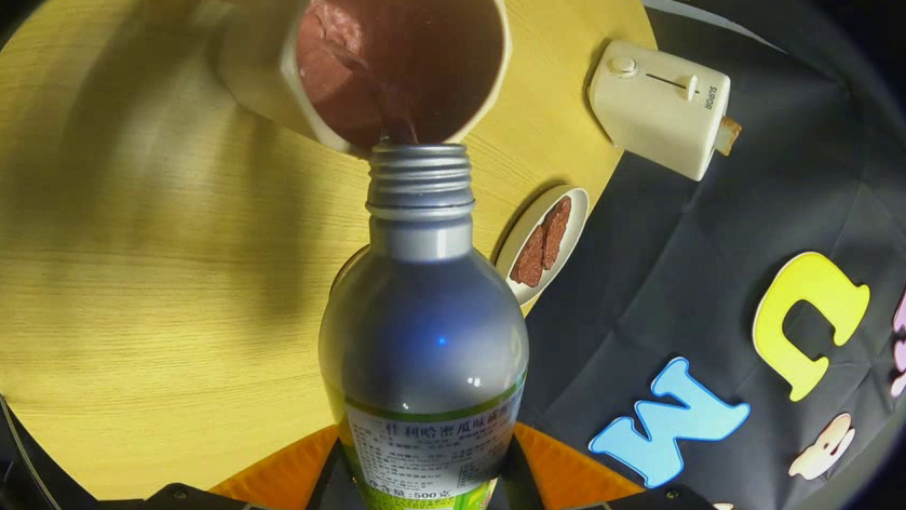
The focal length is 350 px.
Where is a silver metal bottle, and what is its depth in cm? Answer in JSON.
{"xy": [424, 331], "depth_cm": 8.1}
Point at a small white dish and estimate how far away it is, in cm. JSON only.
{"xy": [564, 190], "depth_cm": 40.9}
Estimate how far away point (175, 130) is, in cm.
13.9
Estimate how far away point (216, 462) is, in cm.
33.1
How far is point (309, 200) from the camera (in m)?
0.23
